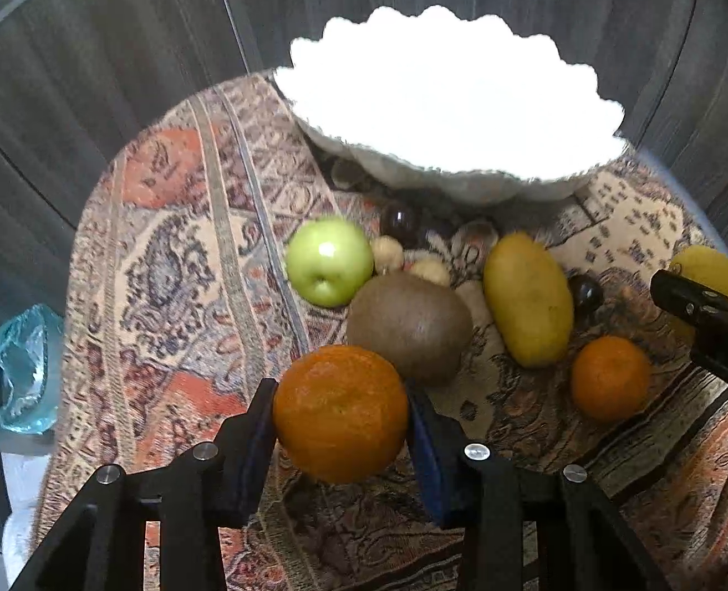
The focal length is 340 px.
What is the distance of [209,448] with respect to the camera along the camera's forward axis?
2.87 inches

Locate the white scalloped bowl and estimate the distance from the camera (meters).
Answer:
(455, 180), 0.173 meters

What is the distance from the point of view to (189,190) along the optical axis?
0.823 feet

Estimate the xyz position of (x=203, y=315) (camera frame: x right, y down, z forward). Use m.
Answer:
(-0.101, 0.013, 0.200)

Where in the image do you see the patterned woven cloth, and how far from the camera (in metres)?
(177, 269), 0.215 metres

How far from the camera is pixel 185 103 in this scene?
32.5cm

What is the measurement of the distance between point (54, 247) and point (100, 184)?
1.089ft

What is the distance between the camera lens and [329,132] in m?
0.186

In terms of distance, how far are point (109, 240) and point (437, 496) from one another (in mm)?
305

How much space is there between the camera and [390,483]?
0.154 metres

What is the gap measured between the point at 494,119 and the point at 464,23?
0.449 ft

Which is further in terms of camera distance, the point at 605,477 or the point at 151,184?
the point at 151,184

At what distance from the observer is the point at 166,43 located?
306 millimetres

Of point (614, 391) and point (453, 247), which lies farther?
point (453, 247)

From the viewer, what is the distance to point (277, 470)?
15.7 centimetres

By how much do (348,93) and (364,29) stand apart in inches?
3.54

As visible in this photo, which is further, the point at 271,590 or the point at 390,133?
the point at 390,133

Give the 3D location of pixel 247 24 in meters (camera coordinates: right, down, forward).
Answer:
(-0.155, -0.384, 0.345)

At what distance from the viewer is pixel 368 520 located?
145 mm
